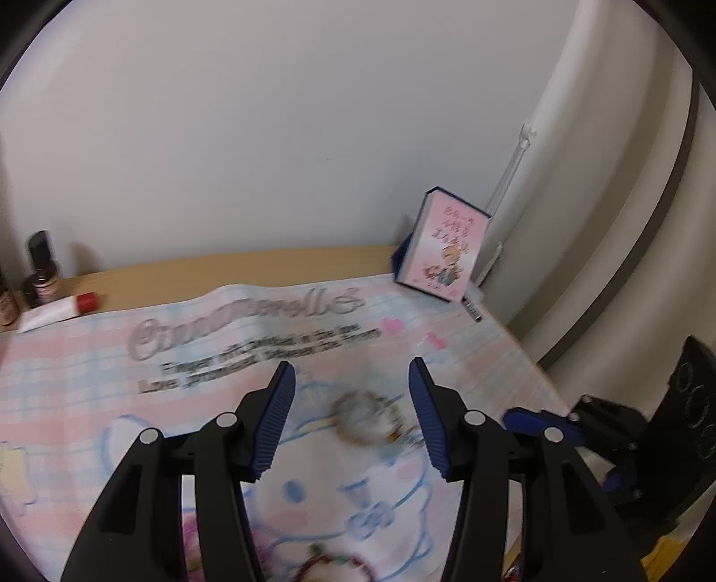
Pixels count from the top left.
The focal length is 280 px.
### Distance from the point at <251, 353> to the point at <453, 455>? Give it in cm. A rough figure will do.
Around 20 cm, point to point.

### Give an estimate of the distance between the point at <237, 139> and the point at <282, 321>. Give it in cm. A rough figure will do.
Best guess: 21 cm.

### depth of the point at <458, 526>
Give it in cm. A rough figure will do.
Its depth is about 4 cm.

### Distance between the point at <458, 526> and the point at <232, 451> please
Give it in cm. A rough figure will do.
Just about 6 cm.

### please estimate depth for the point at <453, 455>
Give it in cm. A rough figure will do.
I'd estimate 6 cm.

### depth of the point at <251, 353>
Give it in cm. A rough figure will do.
I'd estimate 23 cm.

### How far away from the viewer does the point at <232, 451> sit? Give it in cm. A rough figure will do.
Close to 6 cm.

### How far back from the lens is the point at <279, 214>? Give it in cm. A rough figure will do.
The depth is 36 cm.

